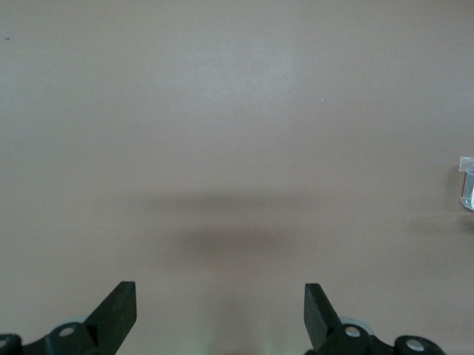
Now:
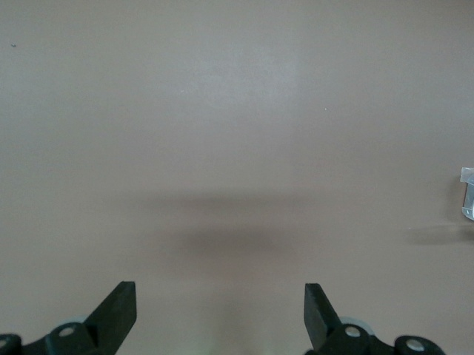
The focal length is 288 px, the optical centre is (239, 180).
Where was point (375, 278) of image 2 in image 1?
[374, 270]
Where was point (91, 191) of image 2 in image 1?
[88, 185]
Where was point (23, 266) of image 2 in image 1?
[21, 261]
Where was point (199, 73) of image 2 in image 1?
[194, 64]
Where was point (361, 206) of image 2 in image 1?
[359, 197]
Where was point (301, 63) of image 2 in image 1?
[296, 54]
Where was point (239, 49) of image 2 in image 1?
[234, 39]
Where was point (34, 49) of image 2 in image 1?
[28, 42]
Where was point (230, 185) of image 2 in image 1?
[227, 177]
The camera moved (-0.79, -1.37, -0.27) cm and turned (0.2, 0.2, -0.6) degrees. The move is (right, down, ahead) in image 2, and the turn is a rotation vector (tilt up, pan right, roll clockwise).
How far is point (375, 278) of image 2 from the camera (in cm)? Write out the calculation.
Match in image 1: (374, 270)
Lens distortion: small
With the camera's turn undone = (374, 270) rotated by (-0.2, -0.2, 0.6) degrees = (372, 272)
Shift in y = 272 − 278 = -6 px, too small to triangulate
Depth by eye ≈ 61.5 cm
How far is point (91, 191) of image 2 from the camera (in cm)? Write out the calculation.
Match in image 1: (88, 185)
Lens distortion: small
With the camera's turn undone = (88, 185) rotated by (-0.2, -0.2, 0.6) degrees = (87, 184)
Shift in y = 184 − 191 = -7 px, too small to triangulate
Depth by eye ≈ 56.9 cm
